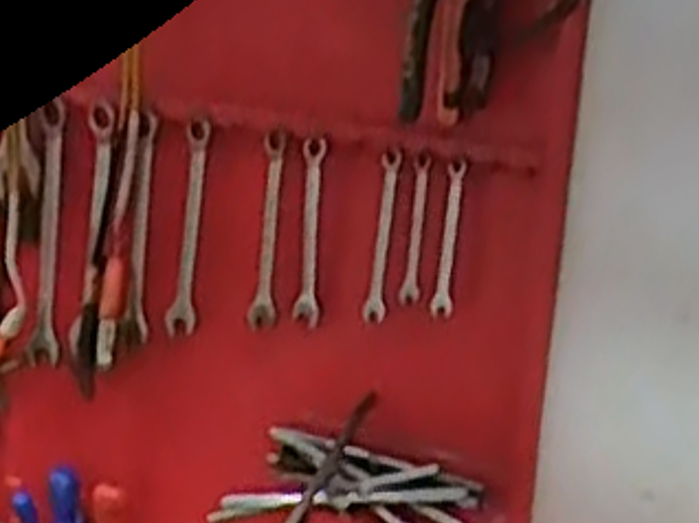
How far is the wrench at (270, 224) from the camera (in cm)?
125.1
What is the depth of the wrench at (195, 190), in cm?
128.8
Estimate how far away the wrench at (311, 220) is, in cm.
123.1
